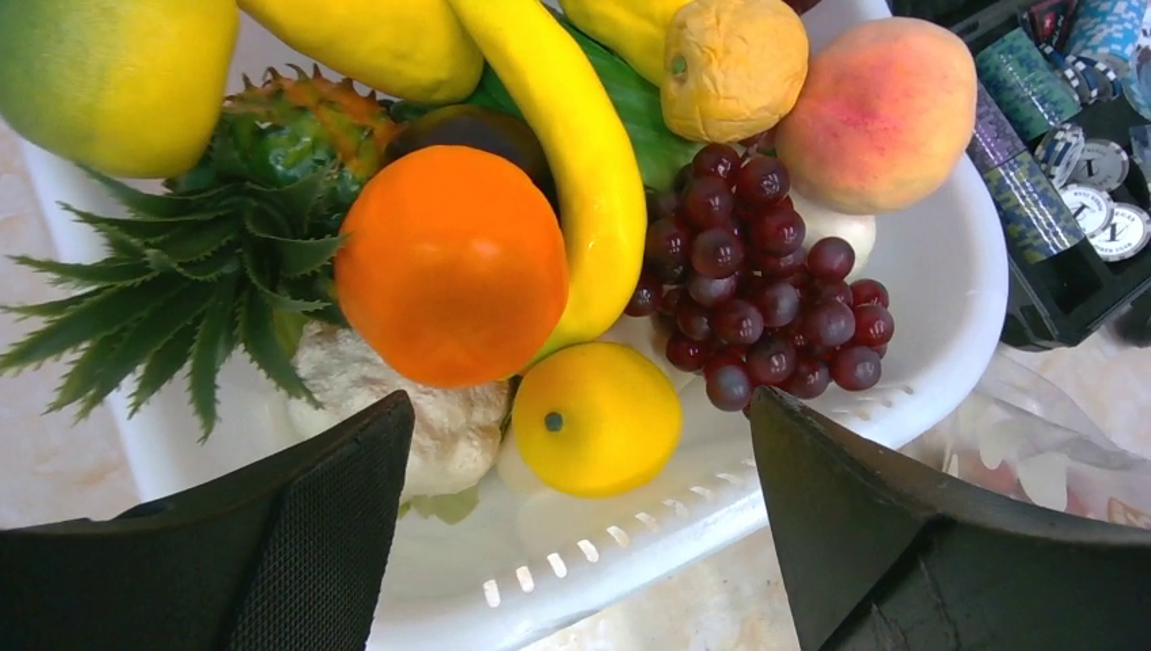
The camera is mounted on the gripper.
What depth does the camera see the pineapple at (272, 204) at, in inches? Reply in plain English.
The depth of the pineapple at (272, 204) is 8.1 in.

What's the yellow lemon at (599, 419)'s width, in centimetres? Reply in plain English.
Side to side, the width of the yellow lemon at (599, 419) is about 6.6 cm.

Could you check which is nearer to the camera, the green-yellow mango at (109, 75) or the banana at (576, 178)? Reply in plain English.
Between the green-yellow mango at (109, 75) and the banana at (576, 178), the lens is nearest to the green-yellow mango.

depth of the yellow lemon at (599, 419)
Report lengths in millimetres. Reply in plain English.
The camera is separated from the yellow lemon at (599, 419) by 208 mm.

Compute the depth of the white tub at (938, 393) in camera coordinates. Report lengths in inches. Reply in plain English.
The white tub at (938, 393) appears at a camera distance of 9.1 in.

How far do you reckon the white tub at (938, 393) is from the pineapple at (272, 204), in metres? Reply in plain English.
The vector from the white tub at (938, 393) to the pineapple at (272, 204) has a length of 0.262 m.

